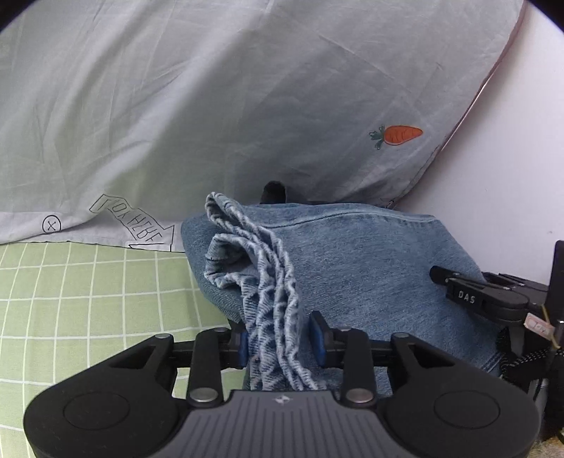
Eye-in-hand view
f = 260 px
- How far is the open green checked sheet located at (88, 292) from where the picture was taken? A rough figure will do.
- ~22 cm
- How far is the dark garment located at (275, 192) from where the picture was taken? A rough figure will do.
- ~29 cm
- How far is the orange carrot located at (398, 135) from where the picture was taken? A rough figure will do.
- ~27 cm
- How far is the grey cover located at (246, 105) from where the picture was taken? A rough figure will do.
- ~21 cm
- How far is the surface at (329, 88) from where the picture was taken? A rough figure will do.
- ~21 cm
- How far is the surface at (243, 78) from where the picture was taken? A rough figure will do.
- ~19 cm
